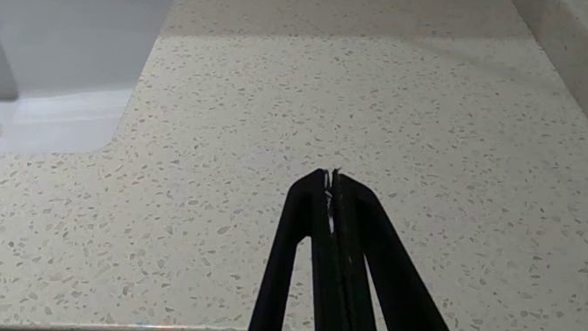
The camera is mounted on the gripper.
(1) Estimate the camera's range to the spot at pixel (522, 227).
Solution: Approx. 10.8 in
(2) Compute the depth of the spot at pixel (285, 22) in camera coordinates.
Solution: Approx. 17.7 in
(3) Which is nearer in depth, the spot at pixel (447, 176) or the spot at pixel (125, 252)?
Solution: The spot at pixel (125, 252)
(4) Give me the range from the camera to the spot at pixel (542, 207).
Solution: Approx. 11.2 in
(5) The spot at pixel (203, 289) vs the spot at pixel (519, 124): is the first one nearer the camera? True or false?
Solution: True
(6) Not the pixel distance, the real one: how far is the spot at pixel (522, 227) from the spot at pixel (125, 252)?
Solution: Approx. 7.5 in
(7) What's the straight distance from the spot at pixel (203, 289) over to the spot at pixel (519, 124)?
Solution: Approx. 8.3 in
